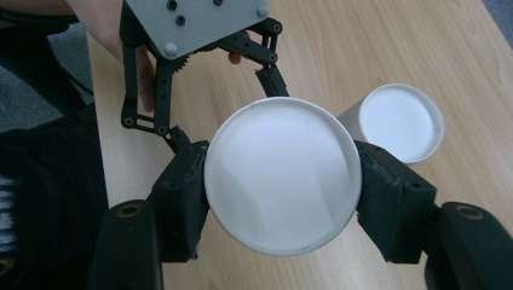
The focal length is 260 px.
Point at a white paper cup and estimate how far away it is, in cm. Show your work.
Position in the image: (403, 105)
Edges: (372, 93), (423, 158)
Size in the image = √((423 − 372)² + (158 − 93)²) = 83 px
True size ≈ 5.4 cm
Distance = focal length × true size ÷ size in the image = 260 × 5.4 ÷ 83 = 16.9 cm
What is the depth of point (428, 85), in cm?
36.7
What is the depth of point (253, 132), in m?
0.090
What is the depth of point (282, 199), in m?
0.086
